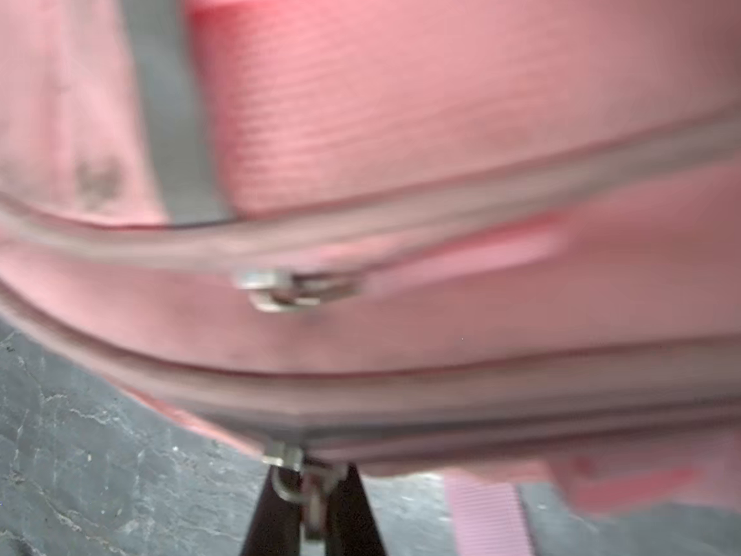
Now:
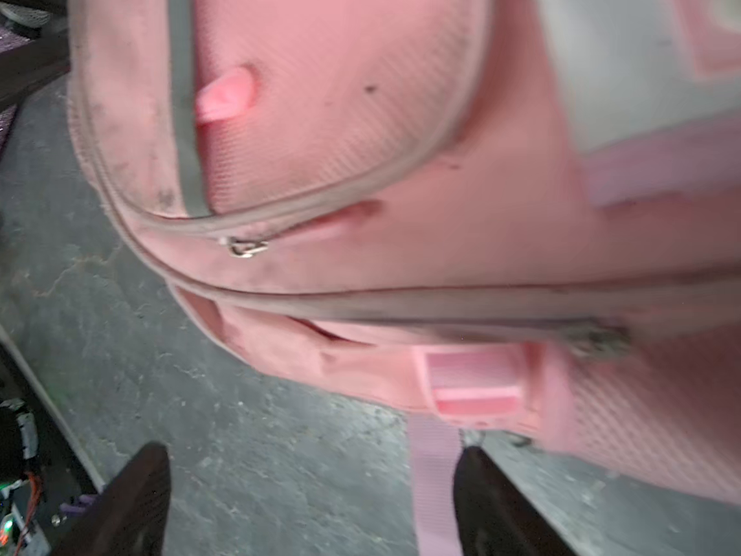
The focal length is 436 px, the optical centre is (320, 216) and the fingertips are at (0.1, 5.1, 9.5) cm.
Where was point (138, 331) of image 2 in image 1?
[8, 369]
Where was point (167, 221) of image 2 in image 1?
[101, 234]
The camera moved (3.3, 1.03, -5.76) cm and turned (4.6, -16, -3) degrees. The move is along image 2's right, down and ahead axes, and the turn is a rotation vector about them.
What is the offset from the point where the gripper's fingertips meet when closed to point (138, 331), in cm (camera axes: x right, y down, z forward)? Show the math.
In image 1: (8, 369)
Lens distortion: small
With the camera's turn undone = (8, 369) rotated by (-4.6, 16, 3) degrees = (152, 373)
Parallax in y = 373 - 331 = 42 px
Pixels from centre = 373 - 216 = 157 px
Depth = (focal length · move down - pixels from centre · move ahead) / parallax = (436 · 1.03 - 157 · (-5.76)) / 42 = (449.08 - (-904.32)) / 42 = 1353.4 / 42 = 32.2 cm
Right of the camera ≈ -13.4 cm
Down from the camera ≈ 7.9 cm
Offset = (right, down, depth) - fingertips = (-13.4, 7.9, 32.2) - (0.1, 5.1, 9.5) = (-13.5, 2.8, 22.7) cm
Between the fingers? no
